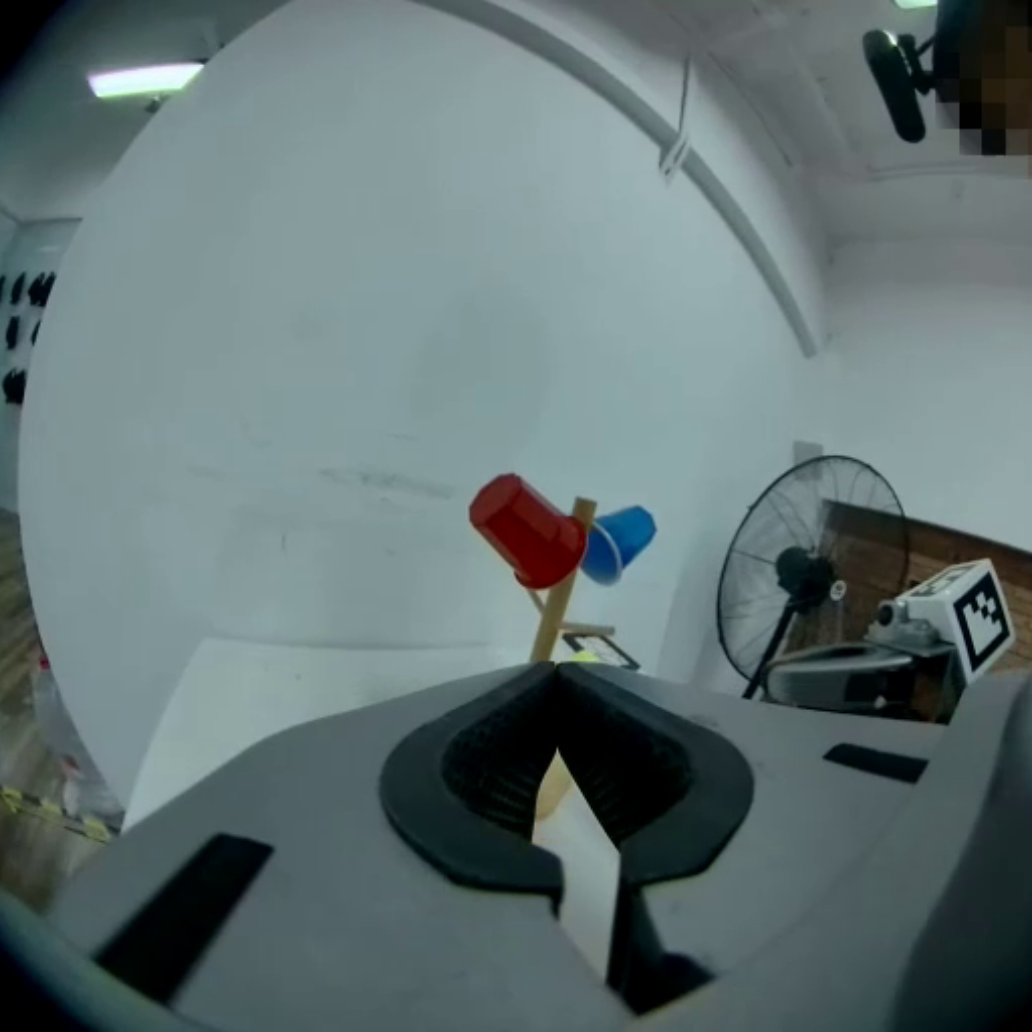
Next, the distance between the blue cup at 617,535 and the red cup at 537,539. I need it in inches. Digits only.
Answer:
4.1
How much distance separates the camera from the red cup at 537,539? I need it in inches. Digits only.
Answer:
8.5
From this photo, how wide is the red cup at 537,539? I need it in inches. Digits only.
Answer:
2.0
